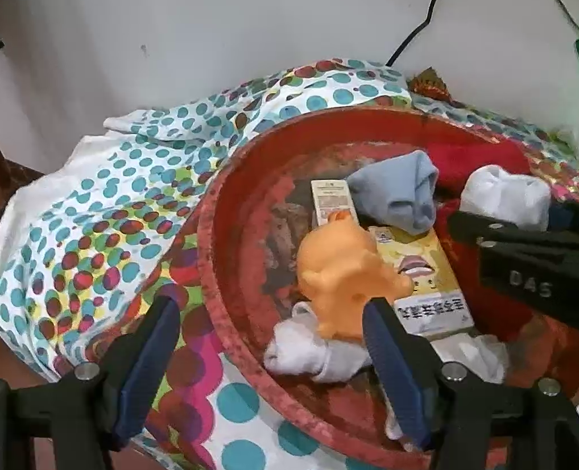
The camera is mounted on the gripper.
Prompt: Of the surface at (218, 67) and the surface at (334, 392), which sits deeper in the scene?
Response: the surface at (218, 67)

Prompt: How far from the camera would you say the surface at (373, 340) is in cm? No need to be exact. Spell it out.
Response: eleven centimetres

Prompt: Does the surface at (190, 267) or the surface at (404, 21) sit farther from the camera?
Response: the surface at (404, 21)

